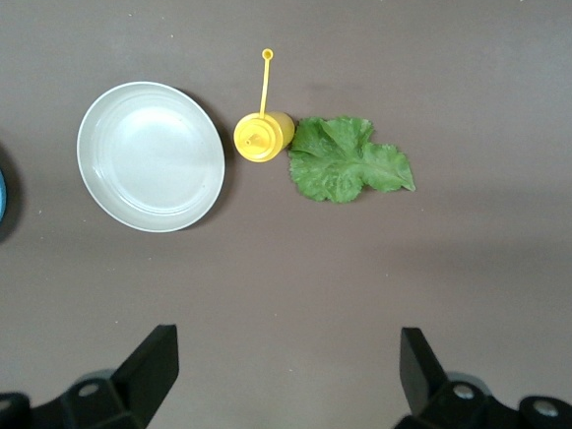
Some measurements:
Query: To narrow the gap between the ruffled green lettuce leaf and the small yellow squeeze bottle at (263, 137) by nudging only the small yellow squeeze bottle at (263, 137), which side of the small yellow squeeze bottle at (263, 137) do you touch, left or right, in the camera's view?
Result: left
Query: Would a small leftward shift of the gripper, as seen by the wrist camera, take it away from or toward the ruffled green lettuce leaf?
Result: away from
